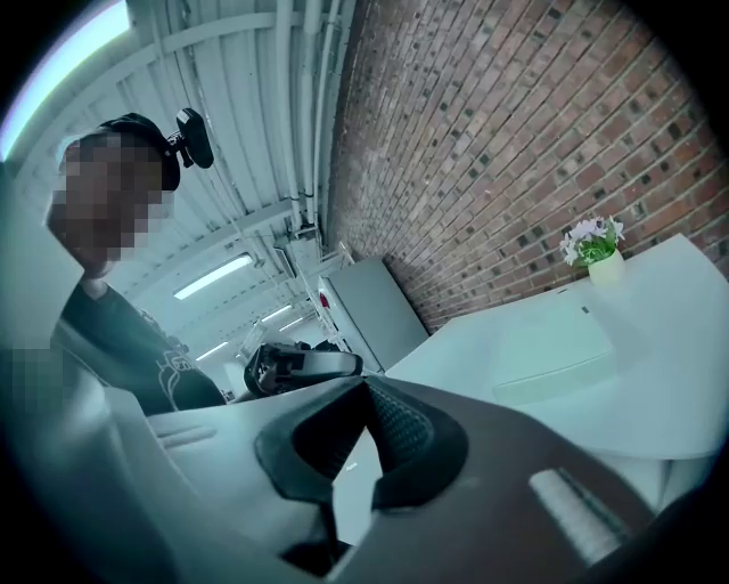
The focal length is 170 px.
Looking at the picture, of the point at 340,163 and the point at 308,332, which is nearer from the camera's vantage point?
the point at 340,163

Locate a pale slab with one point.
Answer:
(550,351)

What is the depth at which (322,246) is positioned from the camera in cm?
304.0

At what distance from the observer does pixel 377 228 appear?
1.437 meters

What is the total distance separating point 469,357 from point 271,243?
121.07 inches

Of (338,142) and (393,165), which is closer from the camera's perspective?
(393,165)

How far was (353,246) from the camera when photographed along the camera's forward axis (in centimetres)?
204.2

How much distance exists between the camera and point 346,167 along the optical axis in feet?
4.398

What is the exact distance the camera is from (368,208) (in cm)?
139.7

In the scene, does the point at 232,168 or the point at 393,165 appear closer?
the point at 393,165

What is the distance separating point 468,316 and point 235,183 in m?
2.438

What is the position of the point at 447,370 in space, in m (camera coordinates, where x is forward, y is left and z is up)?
(0.568, -0.306, -0.294)

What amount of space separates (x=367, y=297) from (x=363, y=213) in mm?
768

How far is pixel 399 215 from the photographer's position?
113.5 centimetres

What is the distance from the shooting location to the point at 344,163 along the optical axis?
1342 mm

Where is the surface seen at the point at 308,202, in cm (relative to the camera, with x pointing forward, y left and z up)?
(181.3, 64.4, 101.2)

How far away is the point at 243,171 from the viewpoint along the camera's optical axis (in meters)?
1.363

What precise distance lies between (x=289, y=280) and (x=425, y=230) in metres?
3.448
